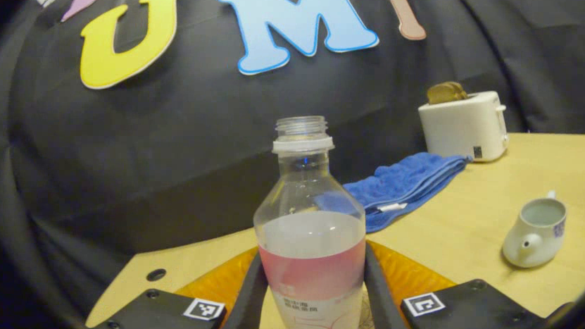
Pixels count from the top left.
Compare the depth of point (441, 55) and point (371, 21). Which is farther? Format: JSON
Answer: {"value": "point (441, 55)"}
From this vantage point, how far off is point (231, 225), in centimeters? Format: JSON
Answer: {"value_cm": 53.0}
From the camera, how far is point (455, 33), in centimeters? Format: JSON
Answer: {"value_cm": 57.7}
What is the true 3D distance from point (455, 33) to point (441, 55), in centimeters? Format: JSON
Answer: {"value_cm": 16.6}
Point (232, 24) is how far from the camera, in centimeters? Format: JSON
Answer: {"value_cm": 45.0}
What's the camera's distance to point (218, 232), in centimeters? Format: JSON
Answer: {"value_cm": 52.7}
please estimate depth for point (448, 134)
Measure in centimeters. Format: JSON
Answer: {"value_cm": 49.4}
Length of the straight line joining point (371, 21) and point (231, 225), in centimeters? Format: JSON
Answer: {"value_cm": 77.3}
